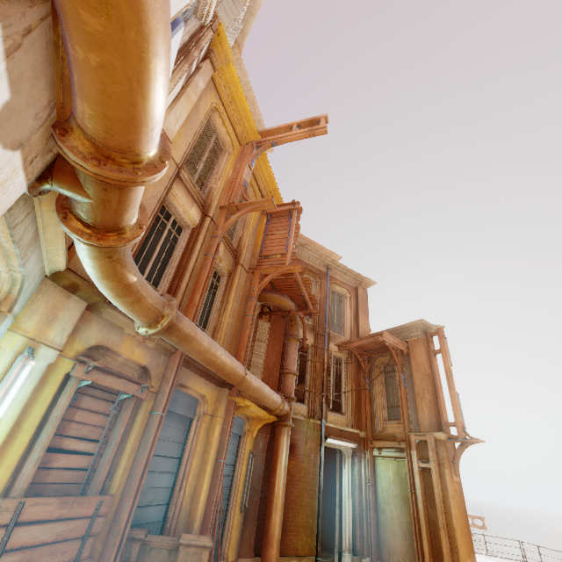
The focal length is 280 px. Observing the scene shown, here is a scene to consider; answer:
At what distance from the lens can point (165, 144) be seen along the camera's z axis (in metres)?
2.20

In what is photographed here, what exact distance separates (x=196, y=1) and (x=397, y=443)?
15111 mm

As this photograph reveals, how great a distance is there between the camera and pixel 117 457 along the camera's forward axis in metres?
4.79

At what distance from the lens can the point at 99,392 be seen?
15.3ft

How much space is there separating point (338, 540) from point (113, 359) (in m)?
11.7

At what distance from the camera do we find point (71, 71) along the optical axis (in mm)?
1519

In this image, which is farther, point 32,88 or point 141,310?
point 141,310

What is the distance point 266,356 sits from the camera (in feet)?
37.2

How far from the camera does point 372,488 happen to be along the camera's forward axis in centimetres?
1133

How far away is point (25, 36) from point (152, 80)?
0.52 m

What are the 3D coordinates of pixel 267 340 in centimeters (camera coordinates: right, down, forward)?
(-54, 237, 1123)

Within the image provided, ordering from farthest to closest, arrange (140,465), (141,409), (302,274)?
1. (302,274)
2. (141,409)
3. (140,465)

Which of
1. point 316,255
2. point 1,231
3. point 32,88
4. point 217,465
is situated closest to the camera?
point 32,88

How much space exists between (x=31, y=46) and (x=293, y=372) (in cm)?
1077

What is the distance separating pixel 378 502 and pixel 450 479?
3.11 metres

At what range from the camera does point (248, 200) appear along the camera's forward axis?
839 cm

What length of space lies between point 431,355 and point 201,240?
1066 cm

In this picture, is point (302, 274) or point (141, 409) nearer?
point (141, 409)

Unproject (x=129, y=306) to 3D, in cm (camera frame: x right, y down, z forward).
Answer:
(-207, 34, 384)

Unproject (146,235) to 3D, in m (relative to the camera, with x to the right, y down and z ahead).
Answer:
(-2.81, -0.94, 5.86)

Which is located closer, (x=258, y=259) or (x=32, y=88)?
(x=32, y=88)

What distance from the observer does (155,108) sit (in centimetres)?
171

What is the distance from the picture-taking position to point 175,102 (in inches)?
264
